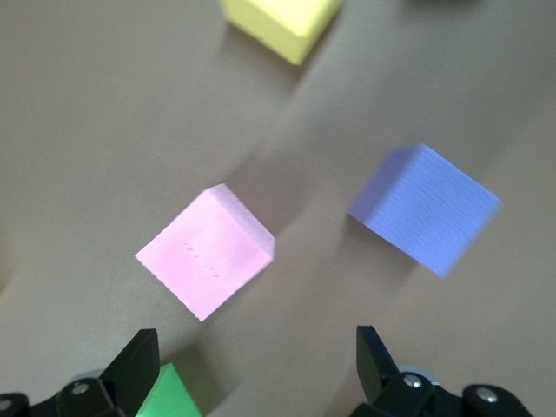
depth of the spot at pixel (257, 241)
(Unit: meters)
0.213 meters.
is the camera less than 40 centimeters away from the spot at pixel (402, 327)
Yes.
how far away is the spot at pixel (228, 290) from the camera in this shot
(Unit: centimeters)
21.4 centimeters.
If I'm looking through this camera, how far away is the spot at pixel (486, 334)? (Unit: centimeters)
28.0 centimeters.
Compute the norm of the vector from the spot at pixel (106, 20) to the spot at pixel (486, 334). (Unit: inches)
15.4 inches.
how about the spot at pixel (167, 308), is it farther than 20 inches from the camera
No.
